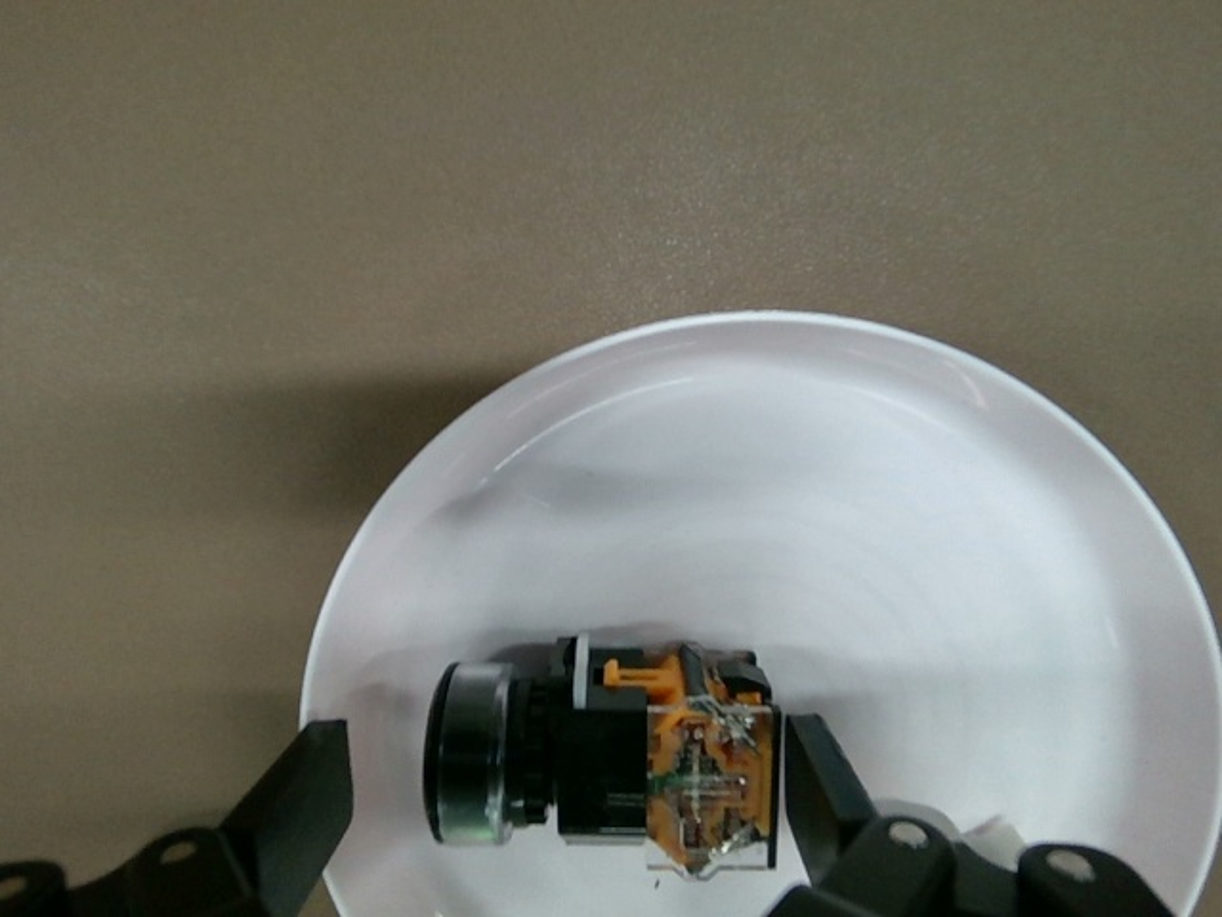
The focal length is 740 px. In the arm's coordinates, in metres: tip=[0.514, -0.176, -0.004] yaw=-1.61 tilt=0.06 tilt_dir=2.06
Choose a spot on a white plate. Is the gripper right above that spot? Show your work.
White plate: pixel (833, 495)
Where the gripper would land: (566, 730)
Gap right in the picture ≈ 0.057 m
Gap up in the picture ≈ 0.053 m
Picture right, in the arm's axes = (cos(yaw), sin(yaw)) = (cos(-1.61), sin(-1.61)) = (-0.039, -0.999)
Picture up, in the arm's axes = (-sin(yaw), cos(yaw)) = (0.999, -0.039)
Move = gap right × picture right + gap up × picture up = 0.057 × (-0.039, -0.999) + 0.053 × (0.999, -0.039) = (0.051, -0.059) m
New position = tip + move = (0.514, -0.176) + (0.051, -0.059) = (0.565, -0.235) m
Length of the move = √(0.051² + (-0.059)²) = 0.078 m
Lined up (within 0.02 m)? 0.078 ≥ 0.02, so no
